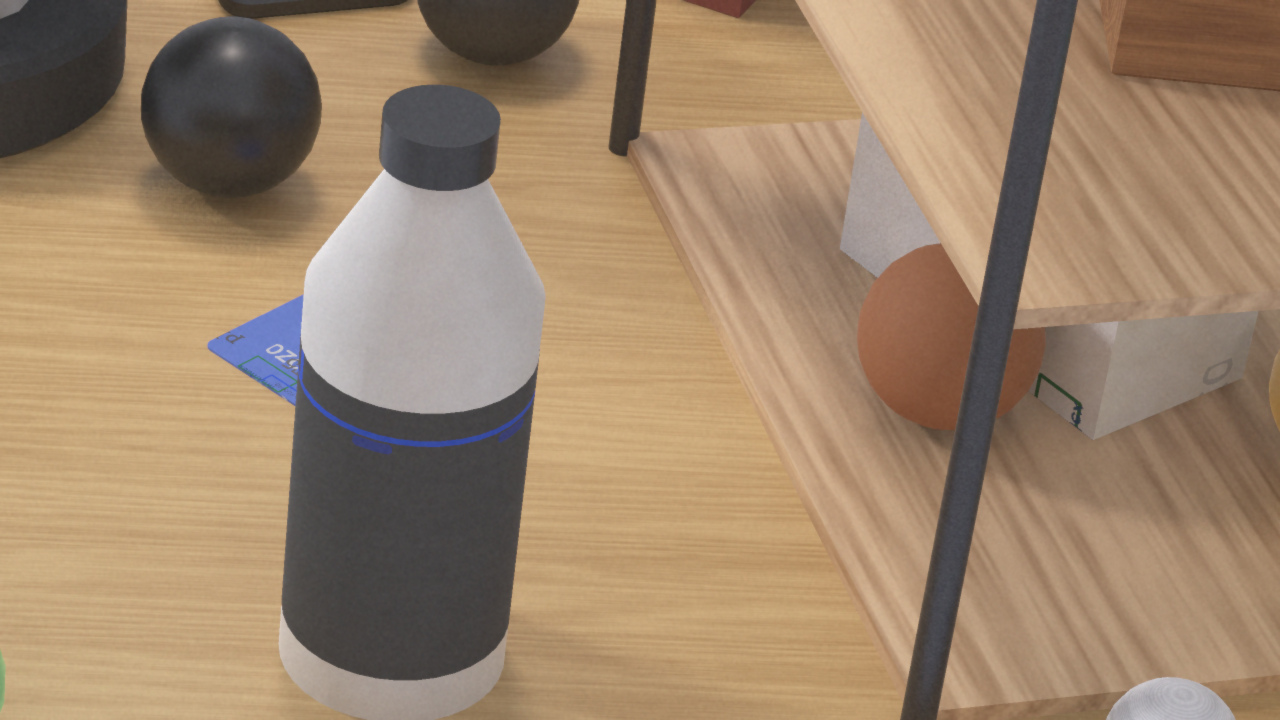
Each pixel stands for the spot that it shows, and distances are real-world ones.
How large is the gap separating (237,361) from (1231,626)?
308 millimetres

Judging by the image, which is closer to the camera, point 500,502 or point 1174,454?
point 500,502

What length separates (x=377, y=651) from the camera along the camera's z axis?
3.488 ft

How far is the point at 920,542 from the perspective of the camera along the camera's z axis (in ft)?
3.803

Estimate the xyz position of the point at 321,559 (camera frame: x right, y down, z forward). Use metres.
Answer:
(-0.085, 0.053, 1.055)

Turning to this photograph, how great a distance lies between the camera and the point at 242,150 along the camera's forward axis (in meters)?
1.246

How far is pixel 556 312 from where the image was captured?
4.091 feet

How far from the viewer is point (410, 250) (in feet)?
3.297

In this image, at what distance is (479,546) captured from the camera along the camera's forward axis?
1052mm

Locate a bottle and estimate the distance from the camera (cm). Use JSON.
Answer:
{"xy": [412, 426], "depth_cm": 102.0}

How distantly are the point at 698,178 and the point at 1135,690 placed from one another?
303 mm

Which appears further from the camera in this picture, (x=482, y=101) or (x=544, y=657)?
(x=544, y=657)

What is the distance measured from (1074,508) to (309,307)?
0.272 m

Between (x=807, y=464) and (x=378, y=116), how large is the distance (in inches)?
9.05

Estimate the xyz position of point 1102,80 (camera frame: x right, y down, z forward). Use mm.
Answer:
(130, -79, 1121)

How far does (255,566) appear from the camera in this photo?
1126 millimetres

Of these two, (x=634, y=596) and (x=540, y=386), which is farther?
(x=540, y=386)

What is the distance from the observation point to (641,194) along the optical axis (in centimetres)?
130.8
